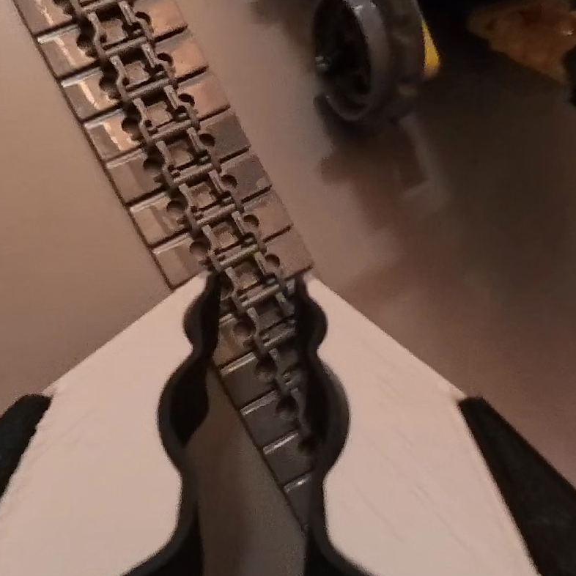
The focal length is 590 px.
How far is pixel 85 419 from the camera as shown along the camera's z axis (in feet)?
0.287

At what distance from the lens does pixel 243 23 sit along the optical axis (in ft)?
0.564

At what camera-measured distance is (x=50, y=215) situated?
0.495 ft

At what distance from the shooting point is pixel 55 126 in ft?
0.507

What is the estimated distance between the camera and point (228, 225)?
163 mm

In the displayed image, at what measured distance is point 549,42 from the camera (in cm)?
16.3
